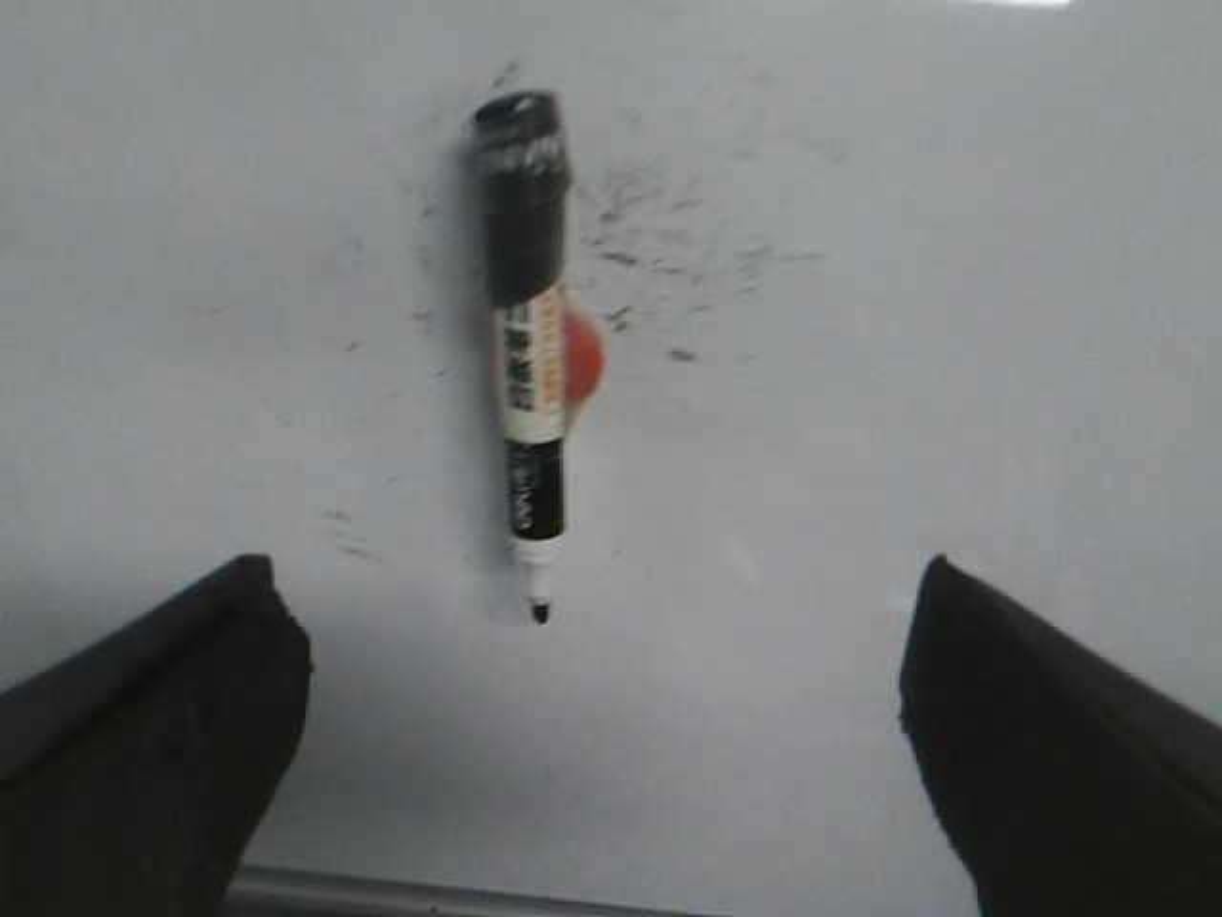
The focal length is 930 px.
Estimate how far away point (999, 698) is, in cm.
8.7
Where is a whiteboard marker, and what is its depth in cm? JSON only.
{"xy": [520, 132], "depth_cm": 20.1}
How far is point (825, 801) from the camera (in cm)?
31.4
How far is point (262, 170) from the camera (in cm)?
22.6
